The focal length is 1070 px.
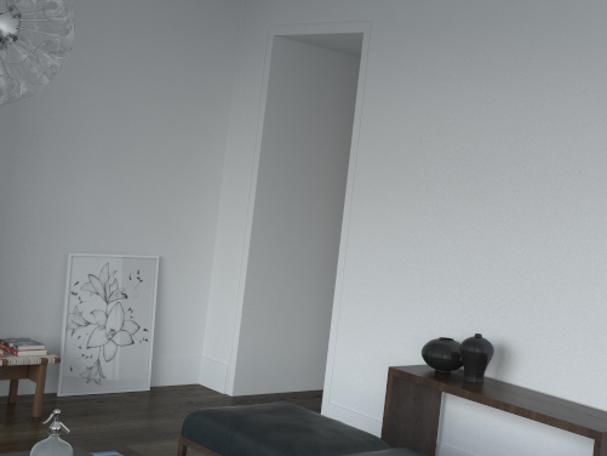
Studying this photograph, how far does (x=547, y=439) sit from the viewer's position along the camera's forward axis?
5.25 m

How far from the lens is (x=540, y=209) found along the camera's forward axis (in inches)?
210

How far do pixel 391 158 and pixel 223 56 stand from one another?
72.4 inches

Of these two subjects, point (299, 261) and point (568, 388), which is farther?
point (299, 261)

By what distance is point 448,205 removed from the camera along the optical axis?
5.86 meters

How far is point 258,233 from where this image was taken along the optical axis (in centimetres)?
738

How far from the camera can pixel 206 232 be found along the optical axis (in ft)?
25.0

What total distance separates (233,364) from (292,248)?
0.88 m

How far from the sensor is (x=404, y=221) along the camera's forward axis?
6141 millimetres

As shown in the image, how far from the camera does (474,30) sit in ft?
18.9

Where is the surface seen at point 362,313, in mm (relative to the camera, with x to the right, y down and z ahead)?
(353, 502, 6385)

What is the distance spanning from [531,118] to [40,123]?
3.10 metres

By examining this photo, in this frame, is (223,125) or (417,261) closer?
(417,261)

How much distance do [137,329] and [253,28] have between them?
7.11 ft

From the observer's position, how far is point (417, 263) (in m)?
6.04

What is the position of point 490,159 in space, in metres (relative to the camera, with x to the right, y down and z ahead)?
(0.99, -0.36, 5.63)

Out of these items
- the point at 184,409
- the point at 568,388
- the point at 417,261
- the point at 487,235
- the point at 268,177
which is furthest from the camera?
the point at 268,177

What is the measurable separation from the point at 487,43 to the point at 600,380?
1.89 meters

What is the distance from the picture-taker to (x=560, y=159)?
17.2 ft

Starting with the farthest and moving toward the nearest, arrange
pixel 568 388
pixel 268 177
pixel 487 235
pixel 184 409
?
pixel 268 177 → pixel 184 409 → pixel 487 235 → pixel 568 388

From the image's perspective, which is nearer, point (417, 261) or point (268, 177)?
point (417, 261)

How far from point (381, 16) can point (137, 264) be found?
2.33 metres

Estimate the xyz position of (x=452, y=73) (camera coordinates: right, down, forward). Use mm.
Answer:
(824, -857, 5885)
